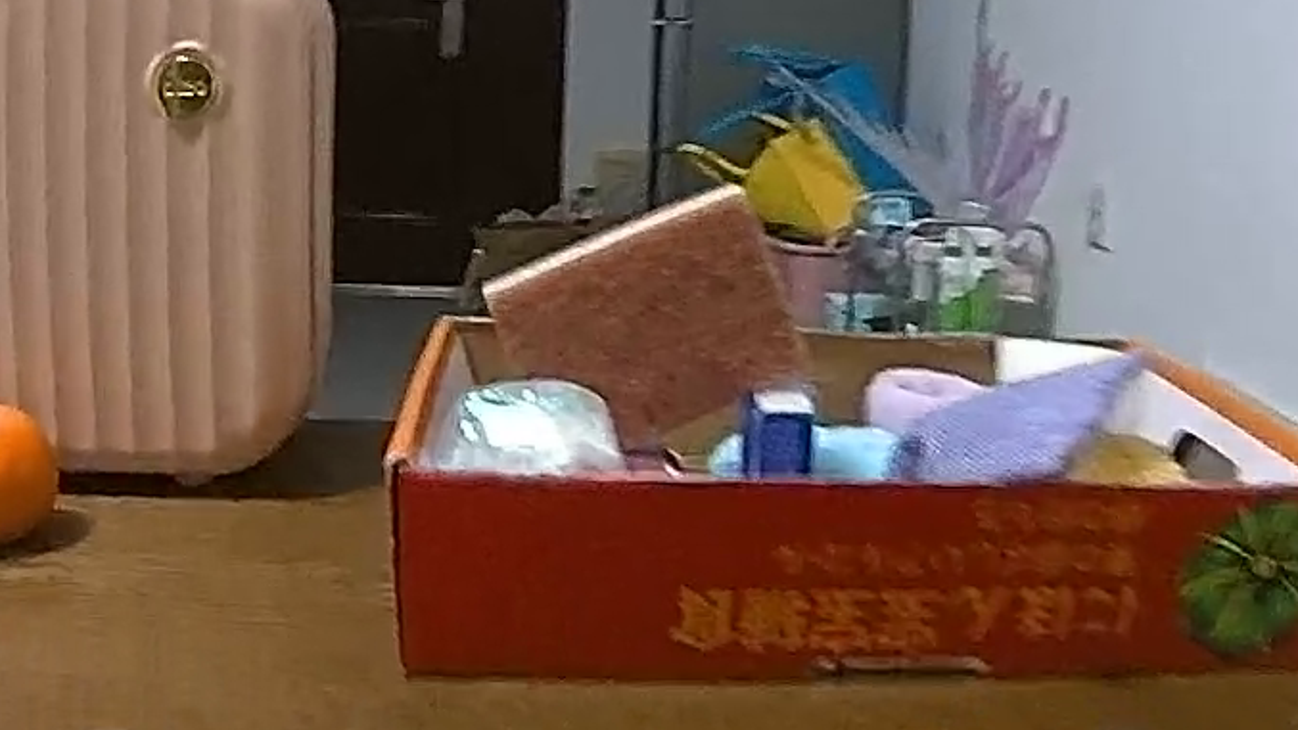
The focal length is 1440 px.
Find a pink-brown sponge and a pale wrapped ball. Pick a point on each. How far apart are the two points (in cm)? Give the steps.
Pink-brown sponge: pixel (649, 313), depth: about 49.5 cm
Pale wrapped ball: pixel (533, 428), depth: about 44.7 cm
Gap across the image: about 5.3 cm
Depth gap = 49.5 - 44.7 = 4.8 cm
Total distance = sqrt(gap across the image^2 + depth gap^2) = sqrt(5.3^2 + 4.8^2) = 7.2 cm
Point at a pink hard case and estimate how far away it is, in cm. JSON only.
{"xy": [6, 207], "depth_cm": 55.8}
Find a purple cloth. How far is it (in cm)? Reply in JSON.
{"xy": [1013, 418], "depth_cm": 45.2}
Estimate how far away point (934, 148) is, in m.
2.872
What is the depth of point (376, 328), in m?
4.391
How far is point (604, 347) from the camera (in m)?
0.496
